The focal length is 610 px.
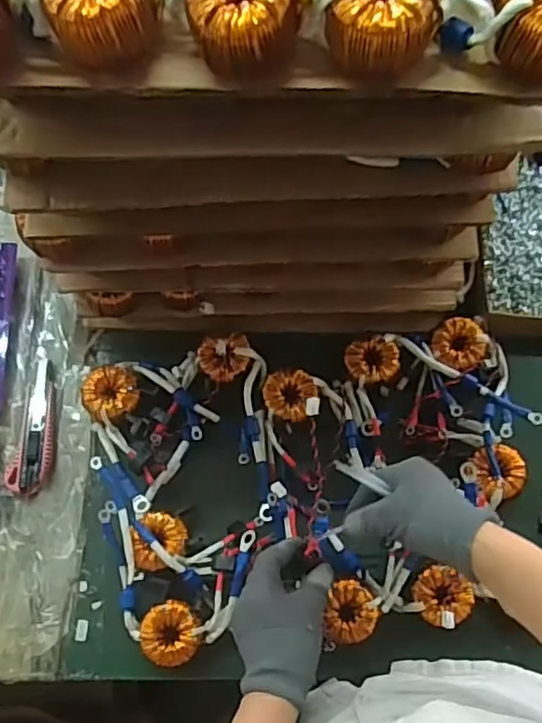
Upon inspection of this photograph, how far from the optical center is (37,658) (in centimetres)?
57.2

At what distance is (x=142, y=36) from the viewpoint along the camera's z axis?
0.39 m

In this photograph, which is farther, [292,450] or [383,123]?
[292,450]

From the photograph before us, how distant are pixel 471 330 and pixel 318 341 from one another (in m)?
0.17

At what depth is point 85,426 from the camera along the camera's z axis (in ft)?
2.18

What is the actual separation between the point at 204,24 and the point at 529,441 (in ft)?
1.68

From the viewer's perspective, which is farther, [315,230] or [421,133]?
[315,230]

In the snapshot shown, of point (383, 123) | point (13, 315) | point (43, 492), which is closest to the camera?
point (383, 123)

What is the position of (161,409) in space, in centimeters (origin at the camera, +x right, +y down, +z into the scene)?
(-11.4, 5.2, 64.5)

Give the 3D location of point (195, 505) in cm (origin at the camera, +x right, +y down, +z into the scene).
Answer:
(-7.8, 15.0, 62.2)

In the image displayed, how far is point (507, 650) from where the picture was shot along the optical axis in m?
0.58

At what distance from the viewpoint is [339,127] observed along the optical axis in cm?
45.6

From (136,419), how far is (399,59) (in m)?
0.42

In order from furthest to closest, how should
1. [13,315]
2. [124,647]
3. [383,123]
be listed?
[13,315] → [124,647] → [383,123]

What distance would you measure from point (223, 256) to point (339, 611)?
34.7cm

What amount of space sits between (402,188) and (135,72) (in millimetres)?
210

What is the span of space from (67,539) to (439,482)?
14.90 inches

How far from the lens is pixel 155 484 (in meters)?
0.61

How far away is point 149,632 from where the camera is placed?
550 mm

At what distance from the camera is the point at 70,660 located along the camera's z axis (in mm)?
572

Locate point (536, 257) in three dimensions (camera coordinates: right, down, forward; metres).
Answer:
(0.287, -0.109, 0.678)

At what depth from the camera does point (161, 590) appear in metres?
0.57
